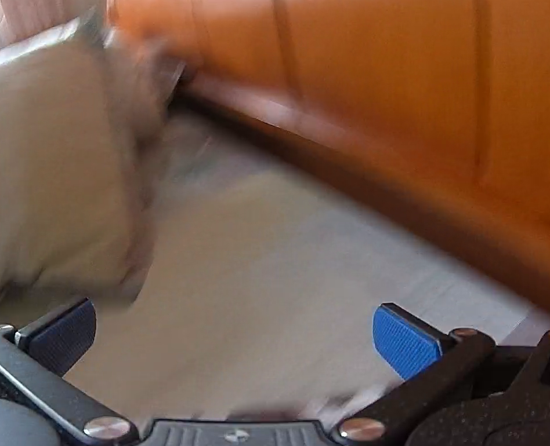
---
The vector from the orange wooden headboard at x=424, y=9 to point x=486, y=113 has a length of 0.09 meters.
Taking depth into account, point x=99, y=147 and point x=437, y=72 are 0.35 meters apart.
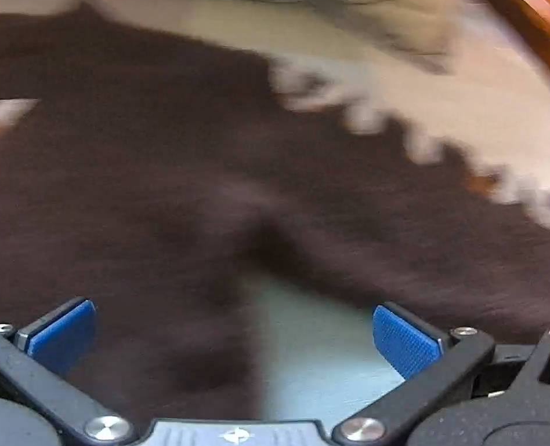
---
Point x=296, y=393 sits 0.19 meters from the camera.
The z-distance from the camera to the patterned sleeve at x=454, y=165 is 0.29 meters.
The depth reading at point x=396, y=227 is 0.24 meters.
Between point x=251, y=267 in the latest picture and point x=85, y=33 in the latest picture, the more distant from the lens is point x=85, y=33 in the latest picture.
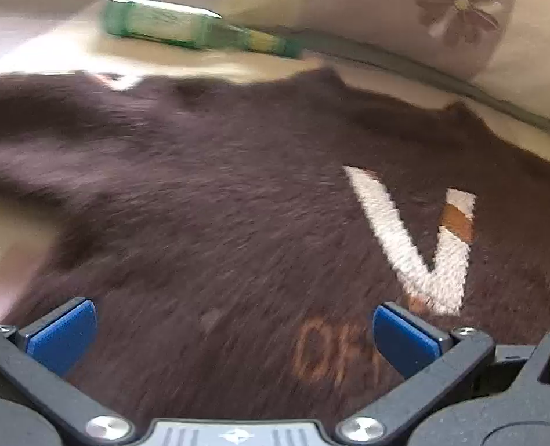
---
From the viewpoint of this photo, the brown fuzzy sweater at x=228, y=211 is 0.25 meters away.
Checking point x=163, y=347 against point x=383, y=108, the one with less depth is point x=163, y=347.
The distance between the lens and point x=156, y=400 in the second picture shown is 0.17 meters.
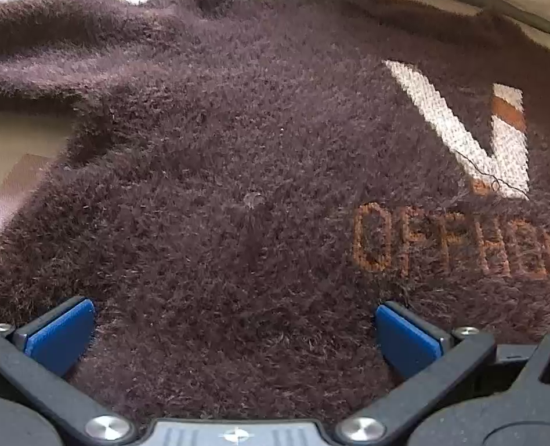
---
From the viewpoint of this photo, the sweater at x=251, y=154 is 0.19 meters away.
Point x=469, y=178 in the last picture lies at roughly 0.19 meters from the camera.
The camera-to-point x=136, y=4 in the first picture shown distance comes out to 0.92 meters.
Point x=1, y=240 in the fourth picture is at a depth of 0.14 meters.
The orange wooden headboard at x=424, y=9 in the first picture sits 0.27 meters from the camera.
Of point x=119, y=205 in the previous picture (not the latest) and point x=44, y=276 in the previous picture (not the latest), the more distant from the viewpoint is point x=119, y=205 in the previous picture (not the latest).
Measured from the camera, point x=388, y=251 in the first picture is 0.36 meters away.
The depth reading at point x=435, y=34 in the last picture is 0.30 meters.
